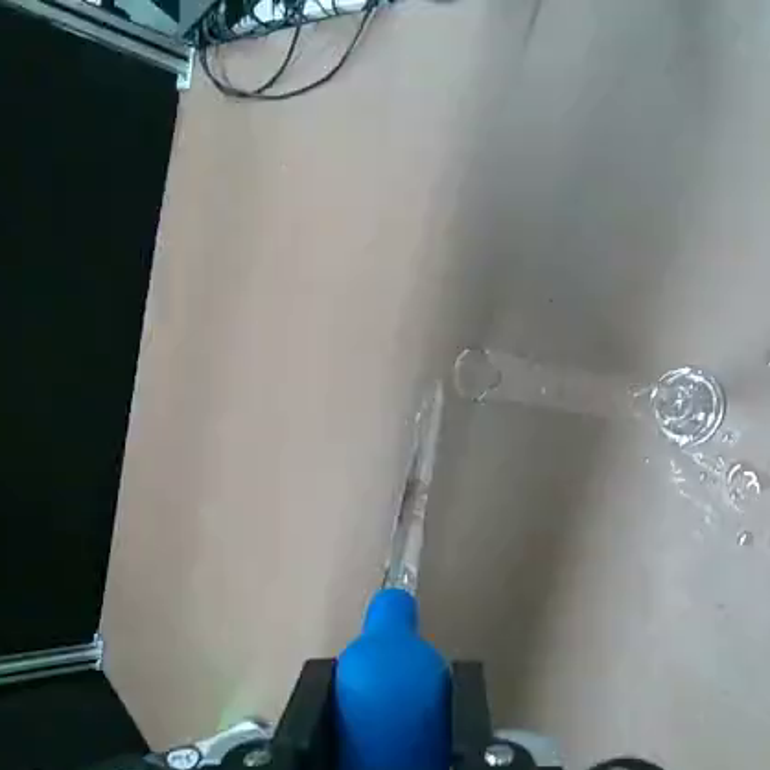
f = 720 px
L/R offset from the jaws to the graduated cylinder @ (481,378) (inches): right by 1.2
TCP approach offset of the graduated cylinder @ (481,378) (inches): 9.2
measured depth of the pipette @ (393,697) (inches): 5.2
Cam-frame TCP up/down to face the graduated cylinder @ (481,378): up
